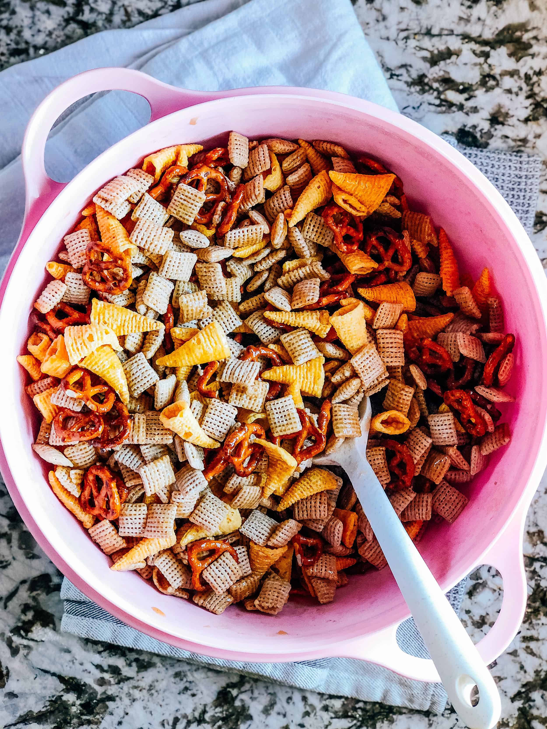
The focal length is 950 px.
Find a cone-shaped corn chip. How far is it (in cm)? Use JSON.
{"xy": [200, 348], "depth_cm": 46.3}
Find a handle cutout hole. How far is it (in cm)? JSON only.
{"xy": [92, 130], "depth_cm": 52.8}
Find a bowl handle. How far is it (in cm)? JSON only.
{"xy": [68, 97], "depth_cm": 45.3}
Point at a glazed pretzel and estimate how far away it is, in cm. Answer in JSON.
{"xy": [100, 493], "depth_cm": 47.2}
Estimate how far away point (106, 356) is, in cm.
46.2
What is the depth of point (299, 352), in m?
0.476
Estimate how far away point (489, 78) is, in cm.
55.2
